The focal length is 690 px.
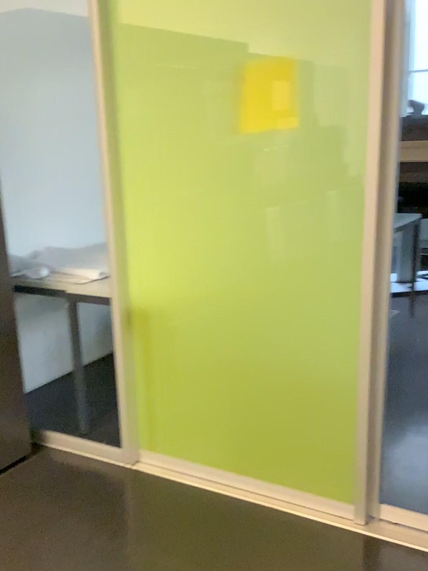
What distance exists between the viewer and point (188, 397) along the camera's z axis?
8.92 ft

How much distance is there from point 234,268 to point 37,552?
3.98ft

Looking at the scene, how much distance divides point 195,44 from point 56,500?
5.85 feet

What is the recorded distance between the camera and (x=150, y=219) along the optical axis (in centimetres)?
263

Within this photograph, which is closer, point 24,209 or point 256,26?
point 256,26

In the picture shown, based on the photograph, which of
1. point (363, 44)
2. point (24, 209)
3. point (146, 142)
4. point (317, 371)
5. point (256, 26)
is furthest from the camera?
point (24, 209)

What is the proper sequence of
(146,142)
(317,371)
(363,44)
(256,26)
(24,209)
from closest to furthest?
(363,44) → (256,26) → (317,371) → (146,142) → (24,209)

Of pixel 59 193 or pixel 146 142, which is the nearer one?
pixel 146 142

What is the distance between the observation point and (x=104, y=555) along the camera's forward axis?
7.53ft

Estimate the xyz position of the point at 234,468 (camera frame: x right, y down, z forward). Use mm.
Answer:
(80, 722, 2688)

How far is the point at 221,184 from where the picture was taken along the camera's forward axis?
245 cm

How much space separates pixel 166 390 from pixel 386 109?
4.41ft

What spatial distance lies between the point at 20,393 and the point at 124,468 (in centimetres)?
112

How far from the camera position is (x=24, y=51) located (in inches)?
145

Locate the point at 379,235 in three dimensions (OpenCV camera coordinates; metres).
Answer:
(0.53, -0.16, 2.24)

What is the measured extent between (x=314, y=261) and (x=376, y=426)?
60cm

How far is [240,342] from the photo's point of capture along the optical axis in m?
2.54

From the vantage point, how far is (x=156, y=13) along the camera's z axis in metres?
2.43

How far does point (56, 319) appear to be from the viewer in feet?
12.9

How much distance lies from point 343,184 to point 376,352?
562 millimetres

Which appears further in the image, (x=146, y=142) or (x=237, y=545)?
(x=146, y=142)

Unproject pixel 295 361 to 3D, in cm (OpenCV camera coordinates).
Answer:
(29, 27, 244)

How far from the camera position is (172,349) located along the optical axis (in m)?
2.70
